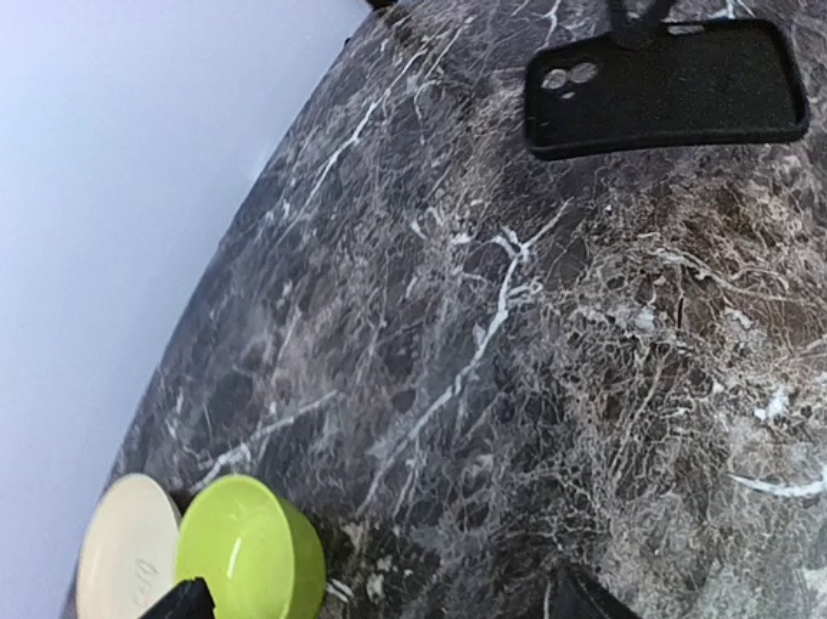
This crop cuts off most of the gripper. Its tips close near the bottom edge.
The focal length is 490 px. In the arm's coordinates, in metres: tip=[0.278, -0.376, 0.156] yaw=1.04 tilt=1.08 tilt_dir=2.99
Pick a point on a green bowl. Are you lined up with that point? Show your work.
Green bowl: at (258, 566)
Going straight down, the gripper lands at: (562, 597)
Gap right in the image ≈ -0.187 m
Gap up in the image ≈ 0.027 m
Image right, in the arm's axes = (cos(yaw), sin(yaw)) = (cos(1.04), sin(1.04)) = (0.506, 0.862)
Image up, in the arm's axes = (-sin(yaw), cos(yaw)) = (-0.862, 0.506)
Move = gap right × image right + gap up × image up = -0.187 × (0.506, 0.862) + 0.027 × (-0.862, 0.506) = (-0.118, -0.148) m
New position = tip + move = (0.278, -0.376) + (-0.118, -0.148) = (0.160, -0.524) m
Length of the move = √((-0.118)² + (-0.148)²) = 0.189 m
Lined up (within 0.02 m)? 0.189 ≥ 0.02, so no
